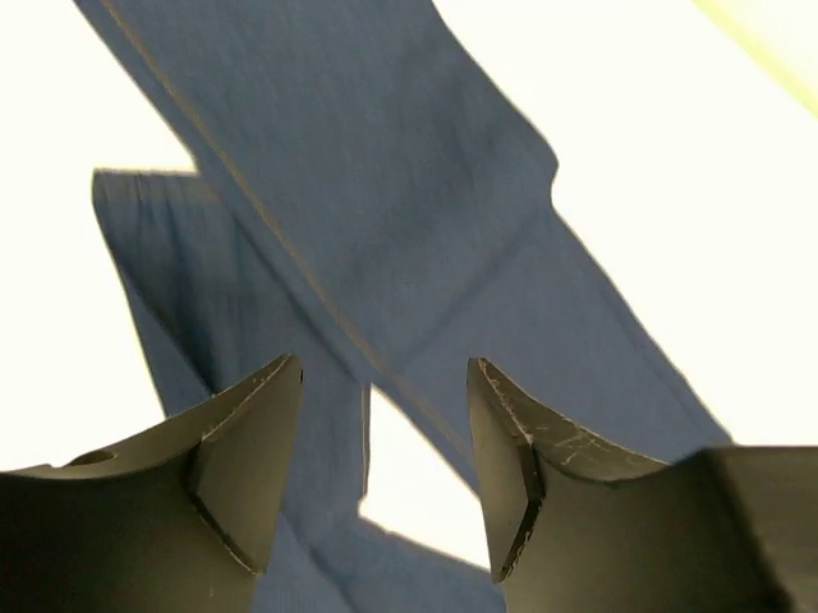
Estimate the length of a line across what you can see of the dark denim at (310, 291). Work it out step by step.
Physical size ≈ 29.0 cm
Edge pixels: (157, 386), (547, 147)
Apparent size = sqrt((547 - 157)^2 + (386 - 147)^2) = 457 px
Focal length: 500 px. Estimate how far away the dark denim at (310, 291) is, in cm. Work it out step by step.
Depth = focal length * physical size / apparent size = 500 * 29.0 / 457 = 31.7 cm
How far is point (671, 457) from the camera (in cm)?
44.0
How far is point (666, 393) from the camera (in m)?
0.420
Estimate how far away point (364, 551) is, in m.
0.376
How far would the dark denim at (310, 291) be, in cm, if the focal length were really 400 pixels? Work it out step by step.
Depth = focal length * physical size / apparent size = 400 * 29.0 / 457 = 25.4 cm
